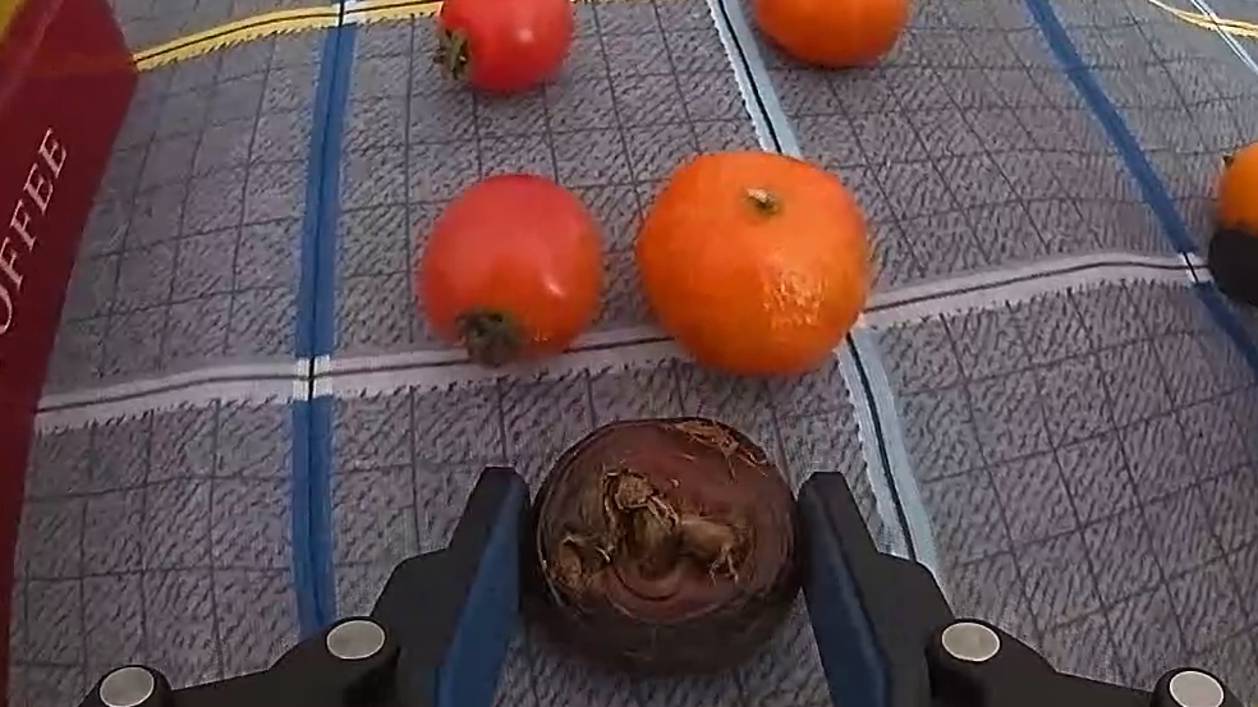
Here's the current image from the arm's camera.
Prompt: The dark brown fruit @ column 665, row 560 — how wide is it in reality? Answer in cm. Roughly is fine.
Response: approximately 4 centimetres

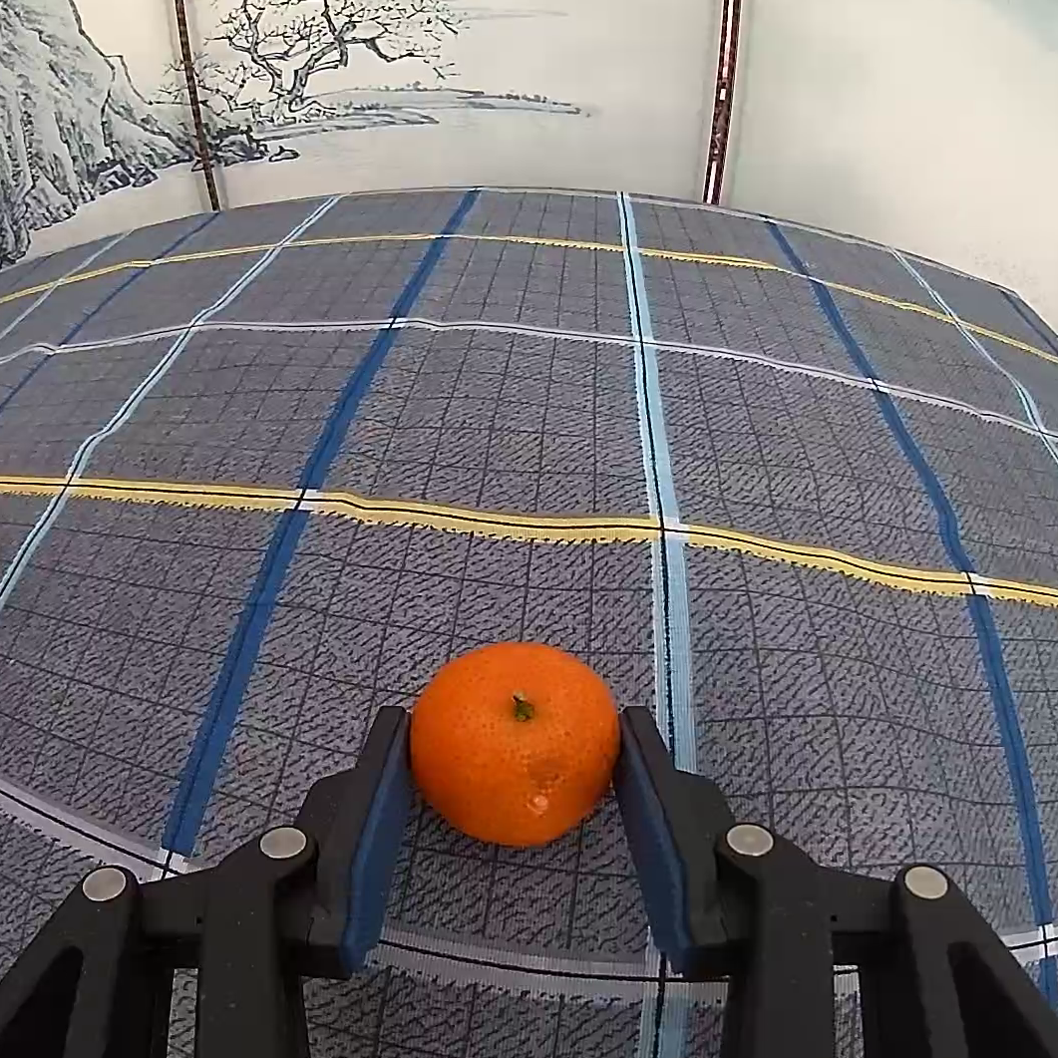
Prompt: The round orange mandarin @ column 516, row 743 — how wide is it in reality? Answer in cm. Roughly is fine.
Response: approximately 4 centimetres

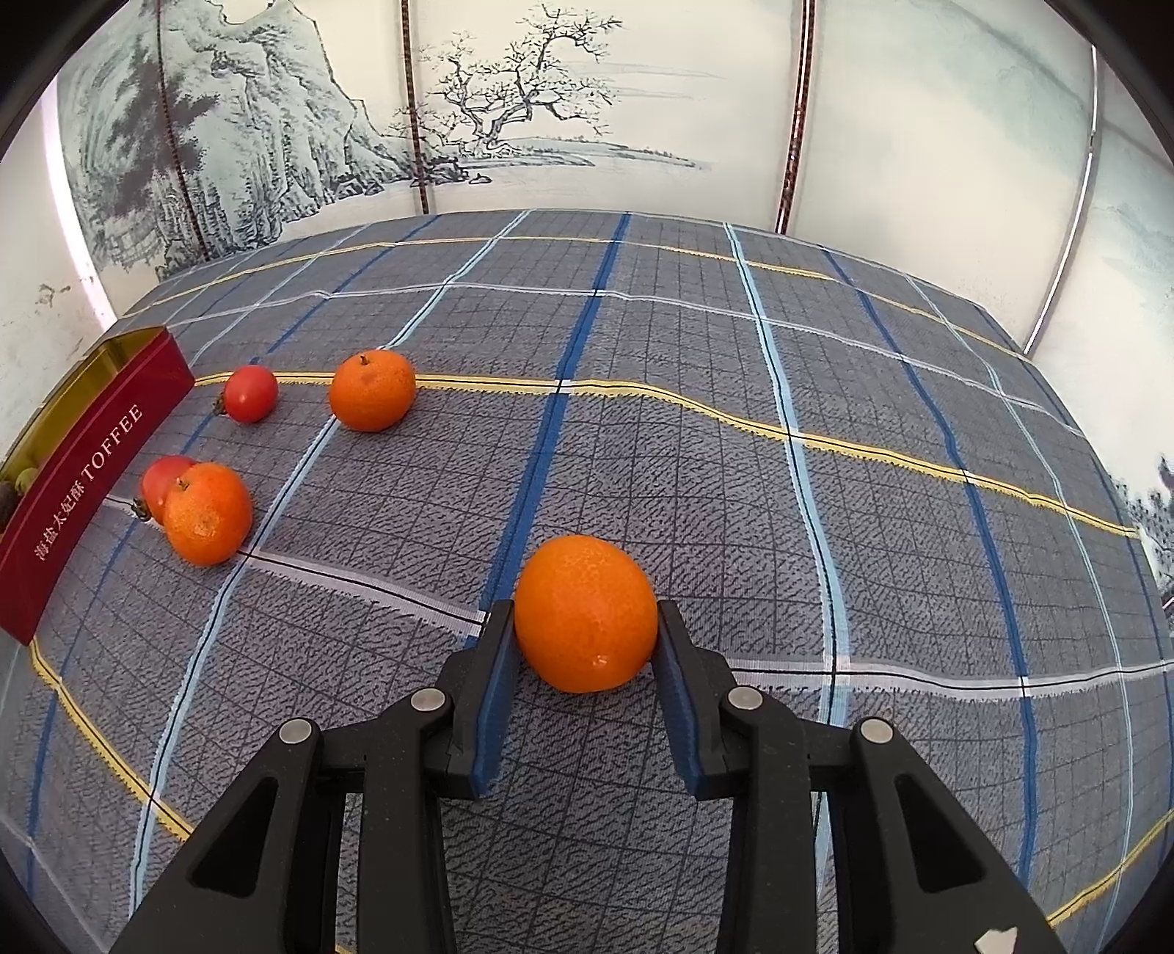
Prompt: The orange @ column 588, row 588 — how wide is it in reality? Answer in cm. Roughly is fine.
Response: approximately 3 centimetres

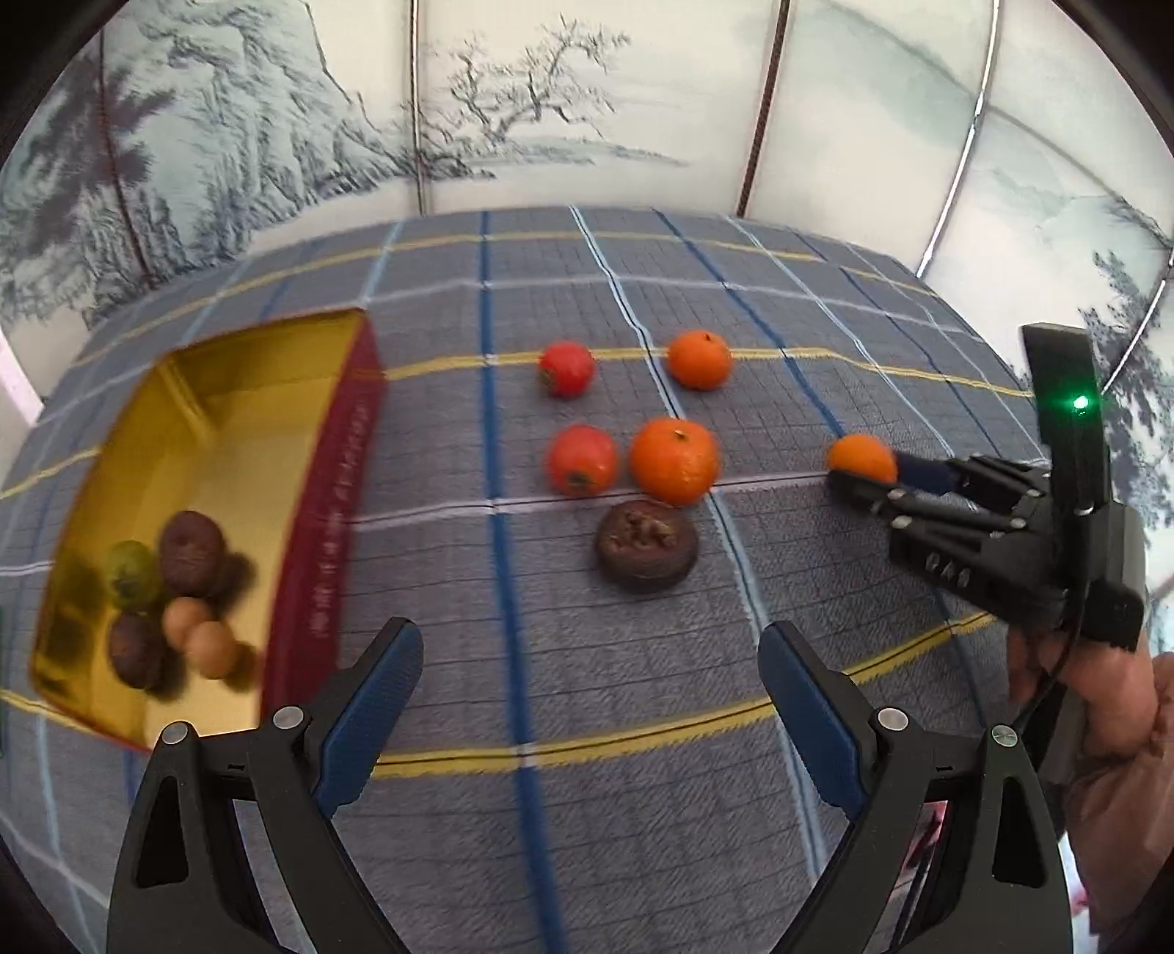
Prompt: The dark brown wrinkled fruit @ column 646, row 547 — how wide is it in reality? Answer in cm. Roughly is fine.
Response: approximately 4 centimetres

